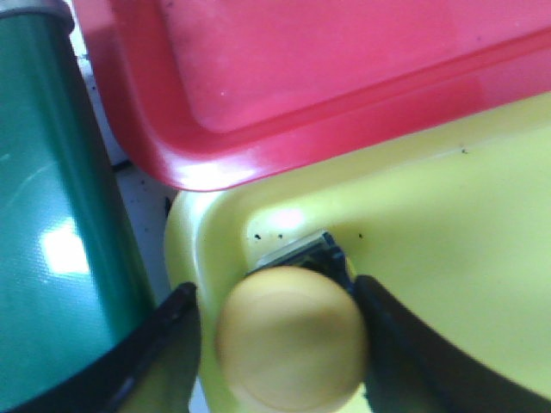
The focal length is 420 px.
Query: What's the straight distance from pixel (454,101) over to pixel (463,144)? Give it in inches. Digits only.
Result: 1.3
Query: What's the straight distance from pixel (212,122) over to pixel (372,243)? Give it in inches. Digits only.
Result: 3.3
Query: What's the straight distance from pixel (67,215) over to pixel (54,279)? Give it in inches. Digits only.
Result: 0.7
Query: How far is pixel (54,279) from me, looking through this camera? Give it in inches. Digits only.
Result: 4.7
Query: Can you tell if pixel (463,144) is closer to the camera than pixel (67,215)?
Result: no
Query: depth of pixel (454,101)
Give it in inches. Digits only.
Result: 5.6
